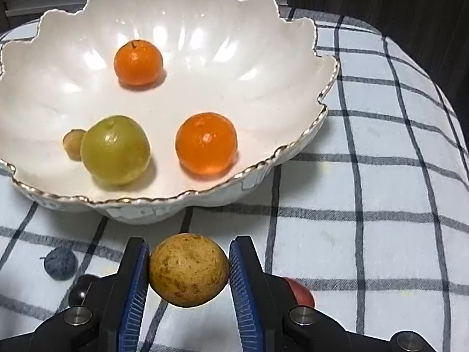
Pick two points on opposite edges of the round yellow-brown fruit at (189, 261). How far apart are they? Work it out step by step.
Actual size ≈ 2.5 cm
Opposite edges: (189, 232), (189, 308)
Apparent size = 308 - 232 = 76 px
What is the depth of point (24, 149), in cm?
26.4
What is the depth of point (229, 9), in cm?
35.1
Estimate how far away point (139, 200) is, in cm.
17.7
